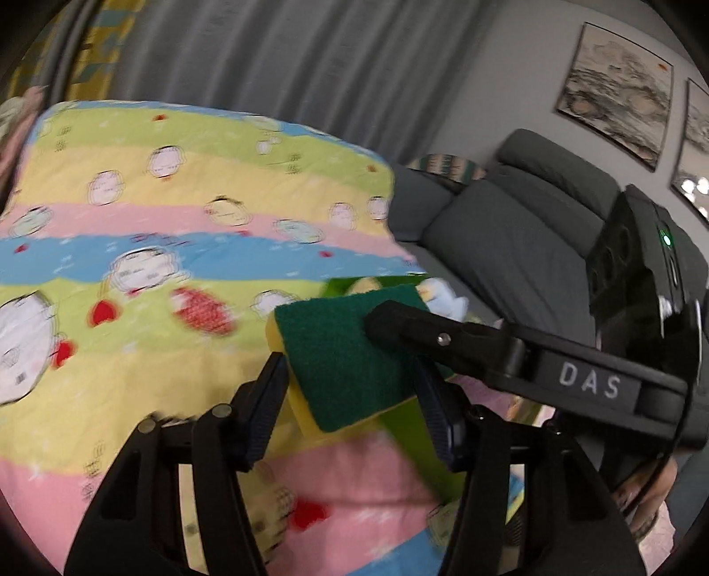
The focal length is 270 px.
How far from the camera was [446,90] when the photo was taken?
1.130 metres

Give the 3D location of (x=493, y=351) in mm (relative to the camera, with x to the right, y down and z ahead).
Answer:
(39, 17, 68)

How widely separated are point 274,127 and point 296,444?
678 mm

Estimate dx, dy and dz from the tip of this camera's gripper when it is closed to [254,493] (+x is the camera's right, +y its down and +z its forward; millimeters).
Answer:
(-75, 117, 20)

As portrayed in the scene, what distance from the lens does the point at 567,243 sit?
2.310ft

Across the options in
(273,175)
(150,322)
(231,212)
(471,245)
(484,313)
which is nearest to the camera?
(150,322)

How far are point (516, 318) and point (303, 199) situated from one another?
657mm

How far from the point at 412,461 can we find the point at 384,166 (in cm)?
75.5

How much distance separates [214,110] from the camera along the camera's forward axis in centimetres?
49.1

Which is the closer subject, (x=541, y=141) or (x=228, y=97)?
(x=228, y=97)

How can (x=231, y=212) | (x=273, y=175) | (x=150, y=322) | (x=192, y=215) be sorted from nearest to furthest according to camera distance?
1. (x=150, y=322)
2. (x=192, y=215)
3. (x=231, y=212)
4. (x=273, y=175)

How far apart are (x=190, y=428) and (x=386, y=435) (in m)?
0.228

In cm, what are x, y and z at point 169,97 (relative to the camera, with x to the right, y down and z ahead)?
(-60.3, -62.8, 55.5)

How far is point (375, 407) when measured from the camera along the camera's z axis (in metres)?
0.107

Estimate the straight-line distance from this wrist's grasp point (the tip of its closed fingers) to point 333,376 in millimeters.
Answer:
24

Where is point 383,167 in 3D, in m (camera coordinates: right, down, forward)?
(0.084, -0.365, 0.748)

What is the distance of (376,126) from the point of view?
1124 mm

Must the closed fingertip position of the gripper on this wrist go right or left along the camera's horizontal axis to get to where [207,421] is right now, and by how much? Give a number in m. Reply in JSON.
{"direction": "left", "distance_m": 0.042}

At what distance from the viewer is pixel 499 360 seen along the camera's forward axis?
0.202ft

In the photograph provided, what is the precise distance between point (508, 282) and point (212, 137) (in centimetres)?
85.2

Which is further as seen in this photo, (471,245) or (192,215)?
(471,245)

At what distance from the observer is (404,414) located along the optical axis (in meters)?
0.230

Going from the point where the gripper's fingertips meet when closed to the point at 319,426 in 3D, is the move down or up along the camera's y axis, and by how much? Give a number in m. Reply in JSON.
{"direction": "down", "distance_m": 0.019}

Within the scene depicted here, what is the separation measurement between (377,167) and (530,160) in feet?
2.164

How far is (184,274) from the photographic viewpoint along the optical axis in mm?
314

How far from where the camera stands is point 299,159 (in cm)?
59.6

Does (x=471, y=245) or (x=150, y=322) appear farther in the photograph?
(x=471, y=245)
